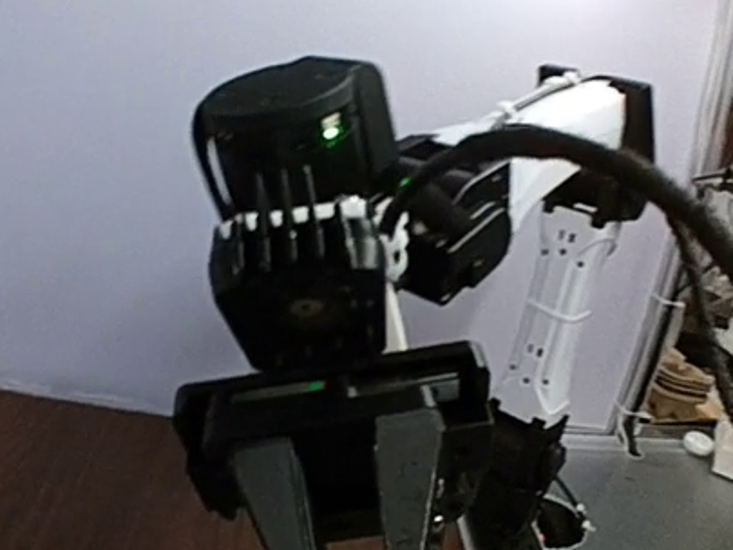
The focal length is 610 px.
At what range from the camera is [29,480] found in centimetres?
53.8

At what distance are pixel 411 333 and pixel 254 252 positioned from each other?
2.111 ft

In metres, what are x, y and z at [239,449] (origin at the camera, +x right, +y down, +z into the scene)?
(-0.036, 0.050, 0.167)

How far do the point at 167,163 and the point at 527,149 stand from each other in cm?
61.8

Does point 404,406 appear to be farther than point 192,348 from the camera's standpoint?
No

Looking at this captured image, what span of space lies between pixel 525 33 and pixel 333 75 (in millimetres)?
519

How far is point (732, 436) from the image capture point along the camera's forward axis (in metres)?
0.731

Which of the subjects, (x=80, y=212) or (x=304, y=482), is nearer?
(x=304, y=482)

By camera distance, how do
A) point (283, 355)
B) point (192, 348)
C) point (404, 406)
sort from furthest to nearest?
point (192, 348) → point (404, 406) → point (283, 355)

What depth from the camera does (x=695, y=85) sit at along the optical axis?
67.9 cm

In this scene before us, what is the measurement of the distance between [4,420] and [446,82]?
651 mm

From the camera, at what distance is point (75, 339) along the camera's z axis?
724mm

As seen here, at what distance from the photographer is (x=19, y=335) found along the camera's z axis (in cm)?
71.9

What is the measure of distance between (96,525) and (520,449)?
0.405 meters

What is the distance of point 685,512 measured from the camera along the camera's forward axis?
0.647m

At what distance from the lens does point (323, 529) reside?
19.0 cm

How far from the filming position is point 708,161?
69.6cm

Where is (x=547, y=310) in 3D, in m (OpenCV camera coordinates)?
(0.156, 0.030, 0.512)

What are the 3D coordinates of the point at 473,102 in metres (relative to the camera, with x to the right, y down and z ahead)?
(0.122, -0.198, 0.674)

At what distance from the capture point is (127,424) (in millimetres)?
673

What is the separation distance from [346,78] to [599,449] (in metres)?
0.720

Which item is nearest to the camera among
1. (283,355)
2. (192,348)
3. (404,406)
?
(283,355)

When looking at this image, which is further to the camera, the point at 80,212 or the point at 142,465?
the point at 80,212
